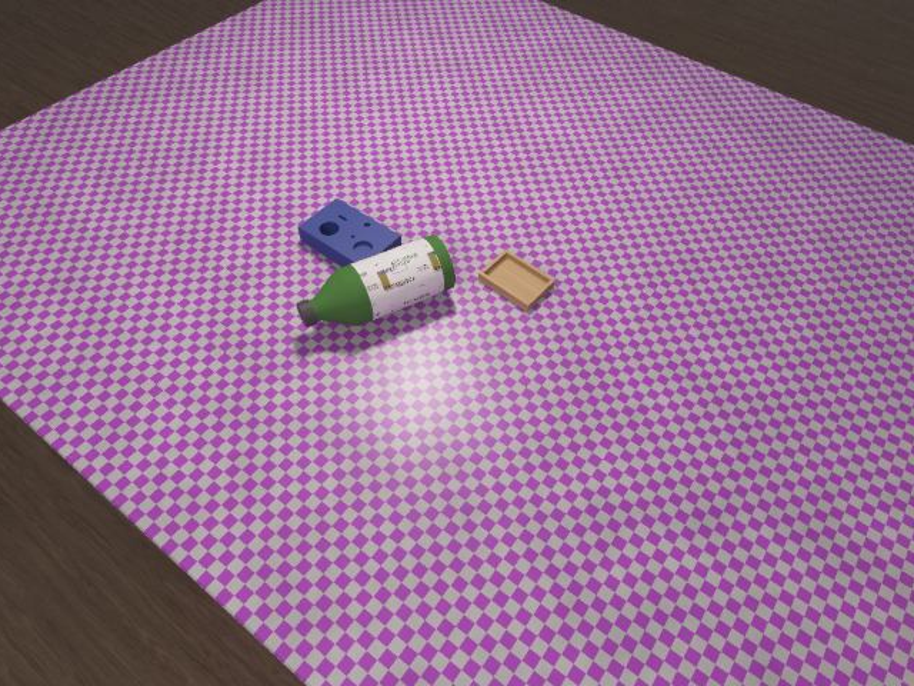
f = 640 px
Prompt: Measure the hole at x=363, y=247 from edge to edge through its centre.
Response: about 1 in

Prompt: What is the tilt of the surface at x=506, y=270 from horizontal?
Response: about 1 degree

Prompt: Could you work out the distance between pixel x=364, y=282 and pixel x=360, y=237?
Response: about 5 in

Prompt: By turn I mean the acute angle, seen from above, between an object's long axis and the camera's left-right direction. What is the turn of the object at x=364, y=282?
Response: about 29 degrees

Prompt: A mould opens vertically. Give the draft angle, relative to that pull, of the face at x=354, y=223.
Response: about 90 degrees

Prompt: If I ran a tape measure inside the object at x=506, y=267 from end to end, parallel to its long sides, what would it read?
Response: about 3 in

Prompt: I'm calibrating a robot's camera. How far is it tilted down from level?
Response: about 54 degrees

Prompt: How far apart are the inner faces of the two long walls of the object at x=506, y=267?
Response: about 2 in

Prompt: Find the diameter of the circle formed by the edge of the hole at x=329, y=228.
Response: about 1 in

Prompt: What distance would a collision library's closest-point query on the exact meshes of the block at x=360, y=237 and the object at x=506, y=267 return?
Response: about 4 in

